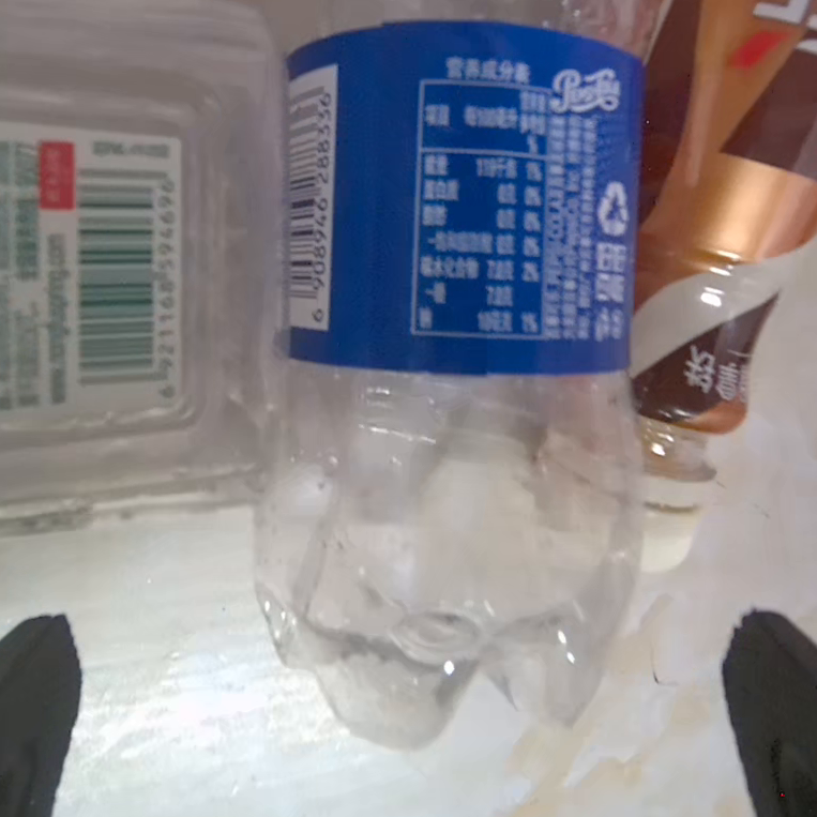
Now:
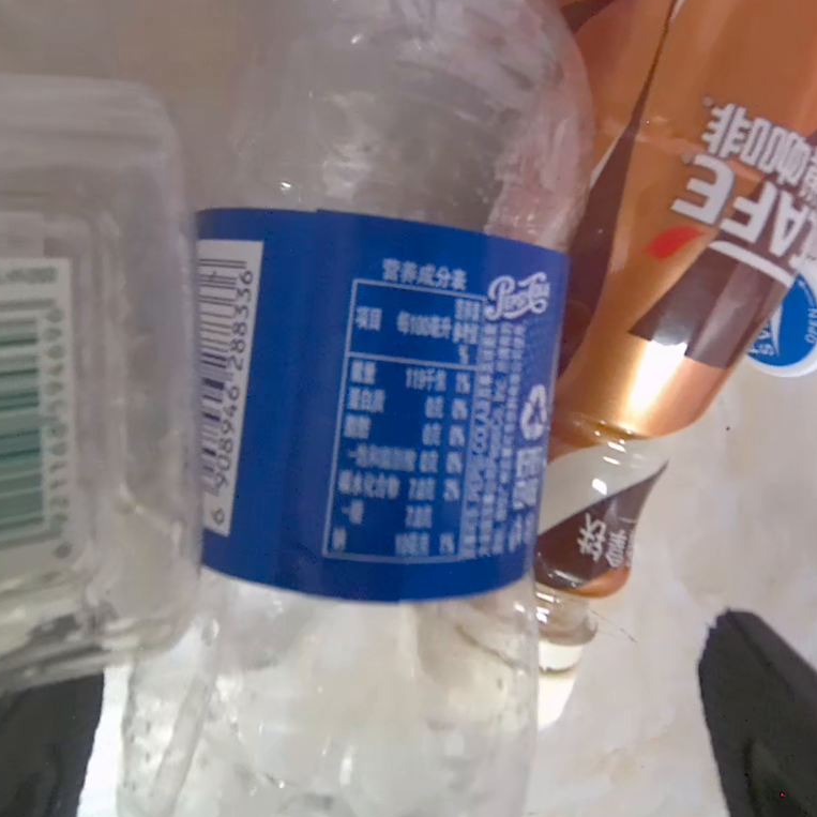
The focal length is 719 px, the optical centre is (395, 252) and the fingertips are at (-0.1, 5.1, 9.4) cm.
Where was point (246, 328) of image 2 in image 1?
[329, 144]
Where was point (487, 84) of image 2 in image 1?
out of view
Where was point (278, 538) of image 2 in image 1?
[370, 322]
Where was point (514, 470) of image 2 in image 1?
[595, 261]
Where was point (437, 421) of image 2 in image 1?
[510, 206]
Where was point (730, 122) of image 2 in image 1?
out of view
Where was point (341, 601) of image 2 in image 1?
[430, 375]
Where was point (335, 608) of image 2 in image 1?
[426, 382]
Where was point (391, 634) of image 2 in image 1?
[482, 408]
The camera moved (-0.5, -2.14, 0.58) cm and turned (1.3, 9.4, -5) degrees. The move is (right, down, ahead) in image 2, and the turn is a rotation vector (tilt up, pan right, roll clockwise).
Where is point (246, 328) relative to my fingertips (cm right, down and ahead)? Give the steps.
In image 1: (329, 144)
Lens distortion: small
Corrected for the turn = (329, 144) rotated by (-1.3, -9.4, 5) degrees = (217, 147)
Shift in y = 147 − 328 = -181 px
Pixels from centre = 147 − 252 = -105 px
Depth = (focal length × move down − pixels from centre × move ahead) ÷ shift = (719 × (-2.14) − (-105) × 0.58) ÷ (-181) = (-1538.66 − (-60.9)) ÷ (-181) = -1477.76 ÷ (-181) = 8.2 cm
Right of the camera = (x − centre x) × depth ÷ focal length = (246 − 395) × 8.2 ÷ 719 = -1.7 cm
Down from the camera = (y − centre y) × depth ÷ focal length = (328 − 252) × 8.2 ÷ 719 = 0.9 cm
From the fingertips = (right, down, depth) − fingertips = (-1.7, 0.9, 8.2) − (-0.1, 5.1, 9.4) = (-1.6, -4.2, -1.2) cm
If I closed now, would that point be between the fingertips? no
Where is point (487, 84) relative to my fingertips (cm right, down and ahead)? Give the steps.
In image 1: out of view, so can't triangulate
Depth ≈ 10.3 cm
Right of the camera = (x − centre x) × depth ÷ focal length = (487 − 395) × 10.3 ÷ 719 = 1.3 cm
Down from the camera = (y − centre y) × depth ÷ focal length = (84 − 252) × 10.3 ÷ 719 = -2.4 cm
From the fingertips = (right, down, depth) − fingertips = (1.3, -2.4, 10.3) − (-0.1, 5.1, 9.4) = (1.4, -7.5, 0.9) cm
If I closed now, would that point be between the fingertips? no
